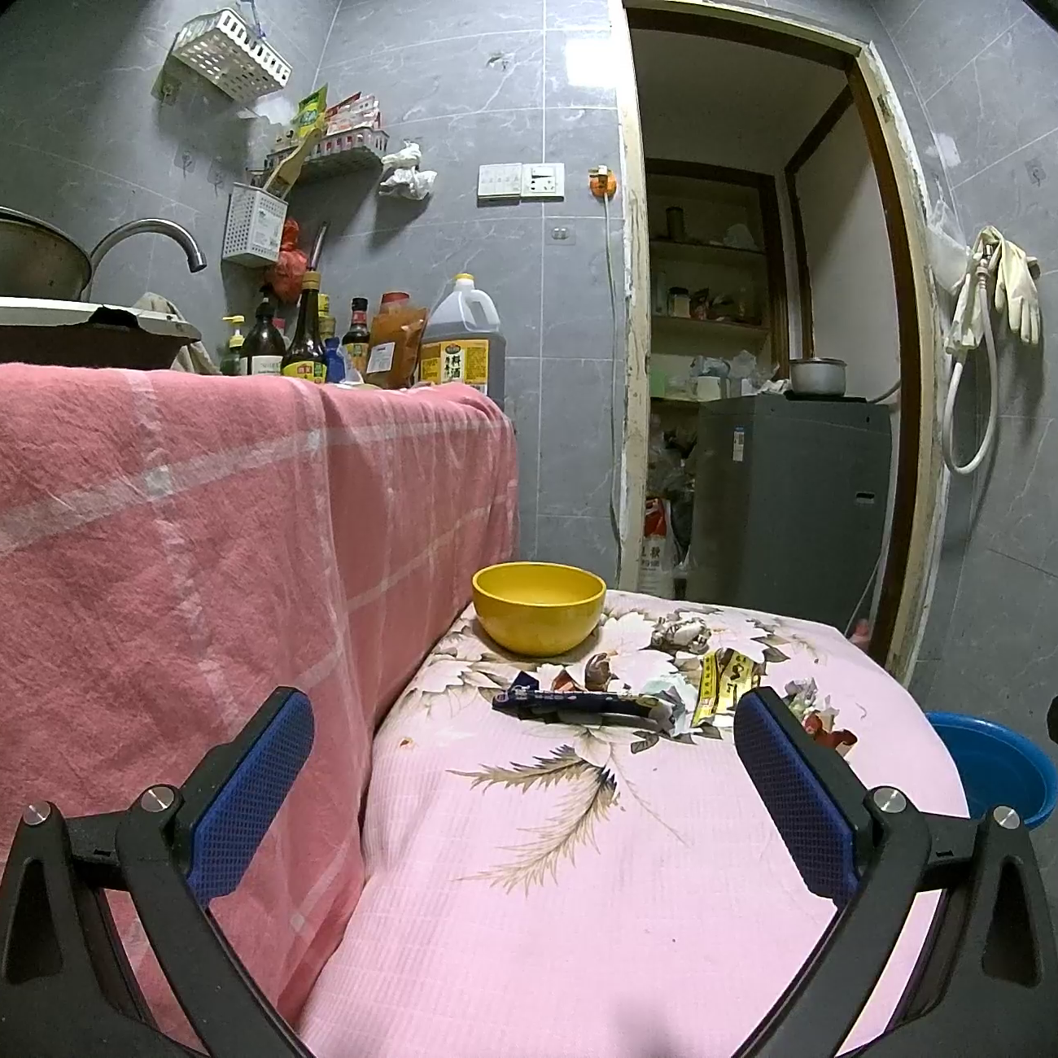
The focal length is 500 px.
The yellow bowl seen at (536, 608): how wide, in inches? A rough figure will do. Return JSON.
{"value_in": 5}

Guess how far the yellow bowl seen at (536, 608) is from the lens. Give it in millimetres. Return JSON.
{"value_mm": 452}

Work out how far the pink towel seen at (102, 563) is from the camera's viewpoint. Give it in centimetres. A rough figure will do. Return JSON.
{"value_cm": 10}

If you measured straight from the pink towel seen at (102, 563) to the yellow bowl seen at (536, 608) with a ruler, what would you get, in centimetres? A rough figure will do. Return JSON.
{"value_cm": 38}

